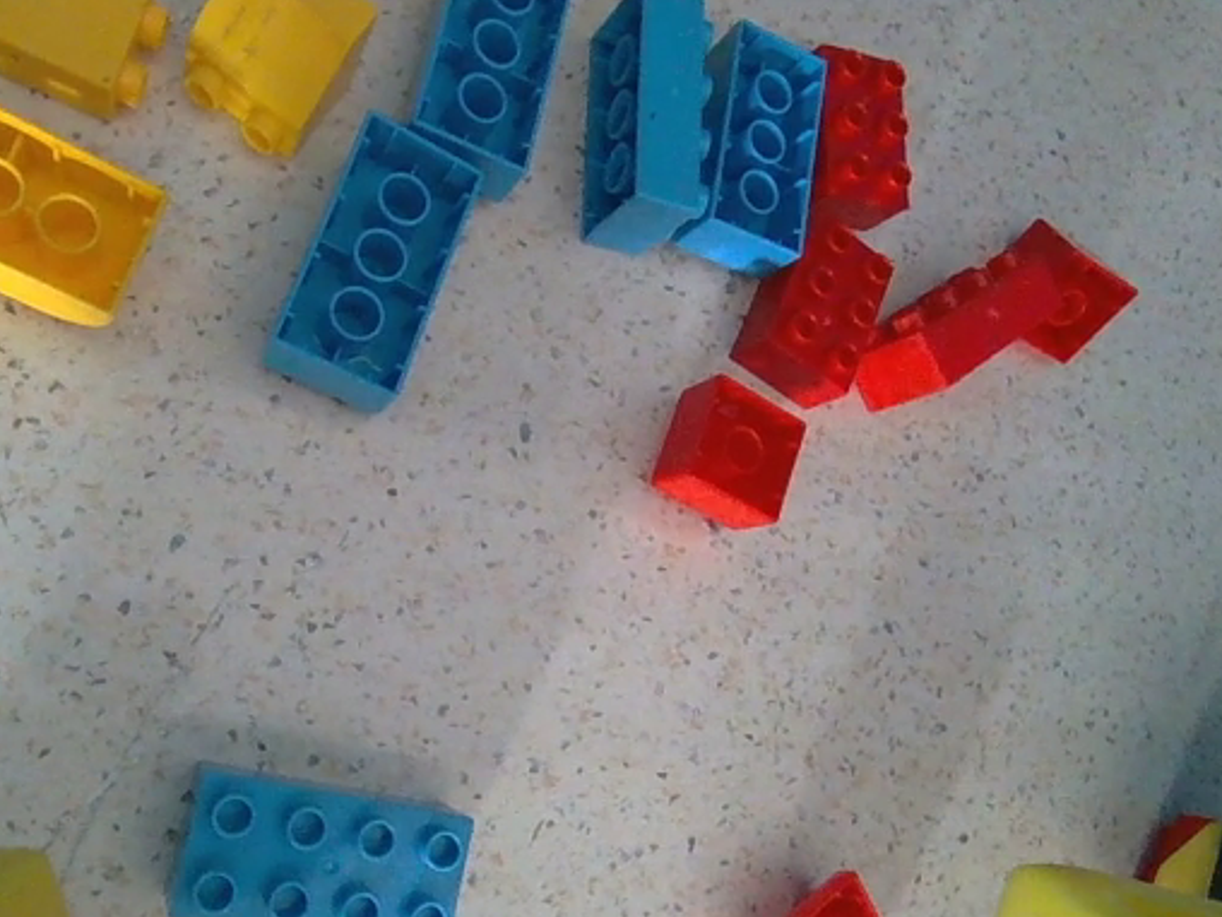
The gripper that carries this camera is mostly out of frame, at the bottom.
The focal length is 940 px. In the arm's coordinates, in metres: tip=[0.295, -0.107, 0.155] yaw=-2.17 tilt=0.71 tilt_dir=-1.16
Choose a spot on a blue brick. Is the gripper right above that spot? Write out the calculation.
Blue brick: at (323, 858)
Where the gripper would land: (295, 776)
Error right in the picture ~ 0.007 m
Error up in the picture ~ -0.019 m
Picture right, in the arm's axes = (cos(yaw), sin(yaw)) = (cos(-2.17), sin(-2.17)) = (-0.564, -0.826)
Picture up, in the arm's axes = (-sin(yaw), cos(yaw)) = (0.826, -0.564)
Move = error right * picture right + error up * picture up = 0.007 * (-0.564, -0.826) + (-0.019) * (0.826, -0.564) = (-0.020, 0.005) m
Goal = tip + move = (0.295, -0.107) + (-0.020, 0.005) = (0.275, -0.102) m
Length of the move = sqrt((-0.020)**2 + 0.005**2) = 0.021 m
Lined up (within 0.02 m)? 0.021 >= 0.02, so no
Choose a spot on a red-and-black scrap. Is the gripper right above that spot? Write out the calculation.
Red-and-black scrap: at (1211, 845)
Where the gripper would land: (295, 776)
Error right in the picture ~ 0.276 m
Error up in the picture ~ -0.030 m
Picture right, in the arm's axes = (cos(yaw), sin(yaw)) = (cos(-2.17), sin(-2.17)) = (-0.564, -0.826)
Picture up, in the arm's axes = (-sin(yaw), cos(yaw)) = (0.826, -0.564)
Move = error right * picture right + error up * picture up = 0.276 * (-0.564, -0.826) + (-0.030) * (0.826, -0.564) = (-0.180, -0.211) m
Goal = tip + move = (0.295, -0.107) + (-0.180, -0.211) = (0.115, -0.318) m
Length of the move = sqrt((-0.180)**2 + (-0.211)**2) = 0.277 m
Lined up (within 0.02 m)? 0.277 >= 0.02, so no
